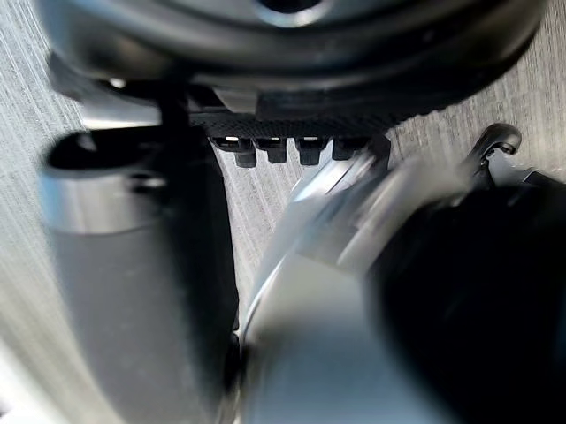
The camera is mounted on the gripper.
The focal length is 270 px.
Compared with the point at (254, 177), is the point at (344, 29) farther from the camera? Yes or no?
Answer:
No.
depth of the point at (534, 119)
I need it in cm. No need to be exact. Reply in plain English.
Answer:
It's 54 centimetres away.
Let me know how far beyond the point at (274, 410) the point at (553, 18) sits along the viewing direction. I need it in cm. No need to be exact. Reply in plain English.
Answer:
Roughly 42 centimetres farther from the camera.
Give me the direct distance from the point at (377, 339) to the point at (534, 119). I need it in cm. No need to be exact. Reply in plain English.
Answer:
That's roughly 72 centimetres.
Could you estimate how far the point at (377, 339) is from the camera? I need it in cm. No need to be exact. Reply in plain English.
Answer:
Around 6 centimetres.
